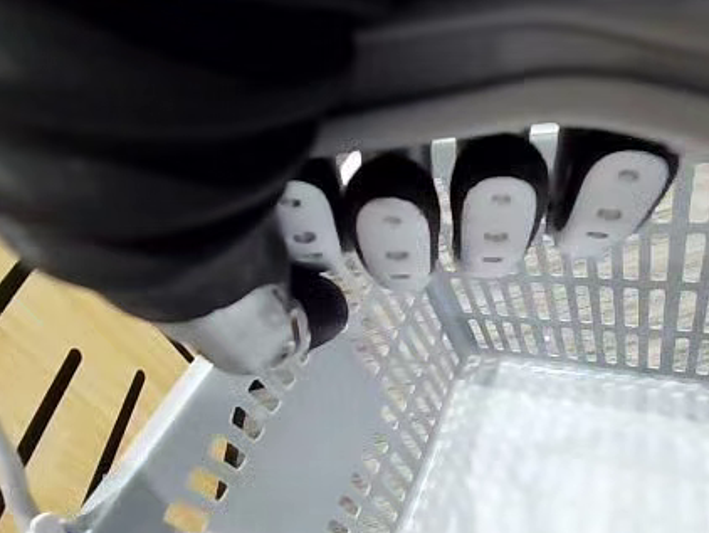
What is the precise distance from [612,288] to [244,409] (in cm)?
21.0

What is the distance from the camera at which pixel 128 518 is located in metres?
0.162

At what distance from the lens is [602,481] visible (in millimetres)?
286

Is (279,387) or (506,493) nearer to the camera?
(279,387)

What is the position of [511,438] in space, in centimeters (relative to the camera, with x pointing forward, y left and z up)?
(32.5, -10.5, -11.5)

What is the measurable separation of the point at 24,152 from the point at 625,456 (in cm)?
33.2

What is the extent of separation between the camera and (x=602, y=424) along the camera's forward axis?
307 millimetres

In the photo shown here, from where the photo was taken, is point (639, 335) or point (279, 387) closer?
point (279, 387)

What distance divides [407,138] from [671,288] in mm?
254

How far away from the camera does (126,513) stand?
0.161m

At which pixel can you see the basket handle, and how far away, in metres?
(583, 56), 0.055 metres

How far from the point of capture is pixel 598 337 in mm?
312

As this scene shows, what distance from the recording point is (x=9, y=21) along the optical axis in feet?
0.151

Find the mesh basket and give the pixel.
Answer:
(298, 441)

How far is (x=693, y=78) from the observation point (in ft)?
0.176

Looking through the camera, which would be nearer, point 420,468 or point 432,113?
point 432,113

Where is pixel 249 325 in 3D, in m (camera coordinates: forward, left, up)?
(0.089, 0.018, -0.010)

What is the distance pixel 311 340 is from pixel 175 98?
0.211ft

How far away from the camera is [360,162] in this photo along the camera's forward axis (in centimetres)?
9.9
